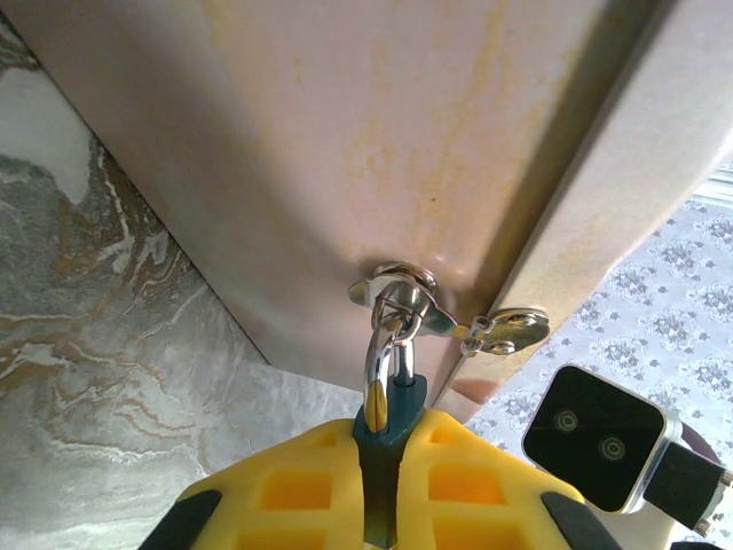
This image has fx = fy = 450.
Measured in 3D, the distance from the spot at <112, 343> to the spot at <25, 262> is three centimetres.
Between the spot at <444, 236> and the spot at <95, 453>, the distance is nine centimetres.
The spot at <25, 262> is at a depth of seven centimetres.
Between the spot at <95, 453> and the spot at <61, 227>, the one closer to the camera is the spot at <61, 227>.
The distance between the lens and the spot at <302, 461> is seven centimetres.
